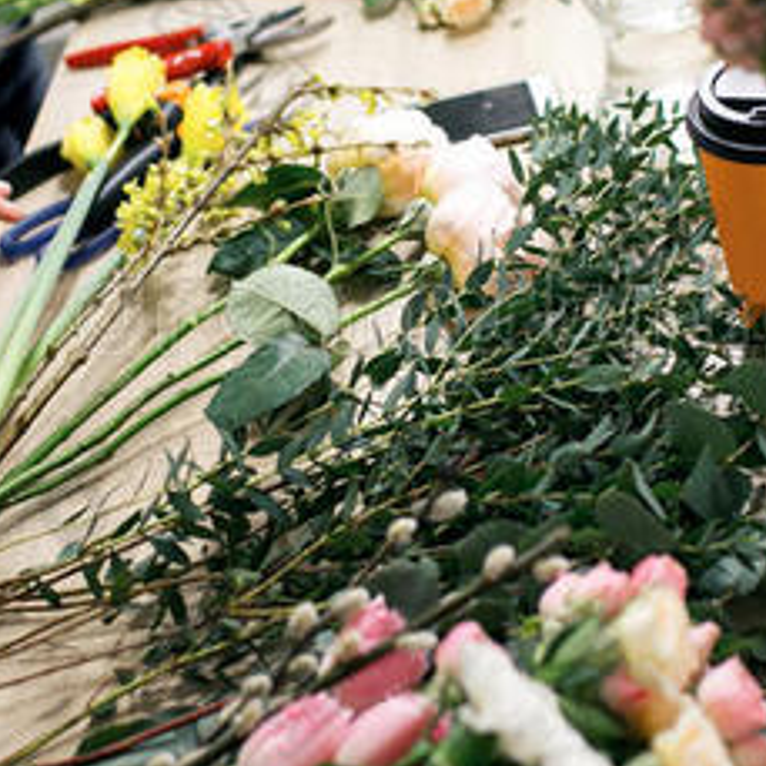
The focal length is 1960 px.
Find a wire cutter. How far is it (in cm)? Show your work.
Position in the image: (209, 41)
Endpoints: (68, 65), (332, 21)
Apparent size = sqrt((332 - 68)^2 + (65 - 21)^2) = 268 px
Actual size: about 20.1 cm
Distance from the camera = focal length * actual size / apparent size = 1960 * 20.1 / 268 = 147.0 cm
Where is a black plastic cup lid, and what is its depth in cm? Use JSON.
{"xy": [757, 118], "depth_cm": 97.2}
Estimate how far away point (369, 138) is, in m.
1.20
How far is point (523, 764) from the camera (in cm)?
74.3
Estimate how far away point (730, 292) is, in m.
1.04
